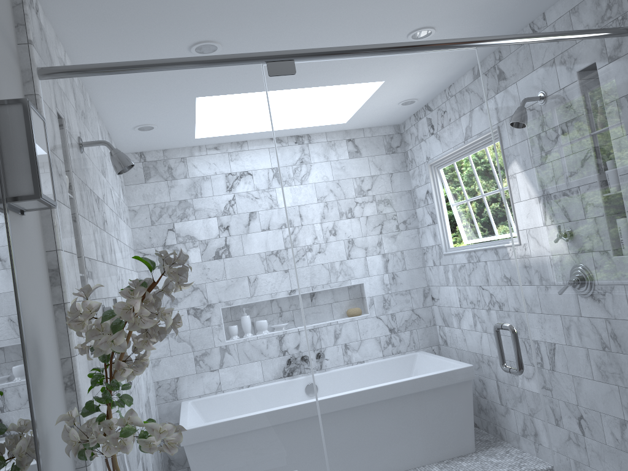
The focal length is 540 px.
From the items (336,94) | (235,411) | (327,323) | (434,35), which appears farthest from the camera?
(336,94)

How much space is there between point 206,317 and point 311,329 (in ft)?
3.81

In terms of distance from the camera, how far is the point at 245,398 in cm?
548

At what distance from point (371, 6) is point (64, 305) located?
5.61 ft

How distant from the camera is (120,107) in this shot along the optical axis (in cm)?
632

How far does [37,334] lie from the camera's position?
1.43 metres

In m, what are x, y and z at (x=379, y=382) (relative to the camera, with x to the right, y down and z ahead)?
(0.67, 1.49, 5.50)

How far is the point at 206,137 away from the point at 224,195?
0.81m

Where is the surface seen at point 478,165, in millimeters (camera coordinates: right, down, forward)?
(1847, -781, 6101)

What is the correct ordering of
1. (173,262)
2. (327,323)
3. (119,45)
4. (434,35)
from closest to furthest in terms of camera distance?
(173,262) < (119,45) < (434,35) < (327,323)

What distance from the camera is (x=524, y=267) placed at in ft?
16.9

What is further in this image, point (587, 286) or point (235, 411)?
point (235, 411)

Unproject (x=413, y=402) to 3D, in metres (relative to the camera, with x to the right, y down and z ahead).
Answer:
(0.87, 1.46, 4.76)

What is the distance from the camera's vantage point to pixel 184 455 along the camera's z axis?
540cm

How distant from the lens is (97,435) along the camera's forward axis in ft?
4.16

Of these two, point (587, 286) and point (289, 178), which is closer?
point (587, 286)

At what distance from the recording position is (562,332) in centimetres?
468

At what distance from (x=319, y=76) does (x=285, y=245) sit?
1.99 m

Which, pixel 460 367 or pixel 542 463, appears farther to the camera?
pixel 460 367

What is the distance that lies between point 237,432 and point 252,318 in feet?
4.97

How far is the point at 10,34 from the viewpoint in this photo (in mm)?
1607

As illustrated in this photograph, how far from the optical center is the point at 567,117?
5578 mm

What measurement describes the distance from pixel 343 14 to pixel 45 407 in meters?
1.90
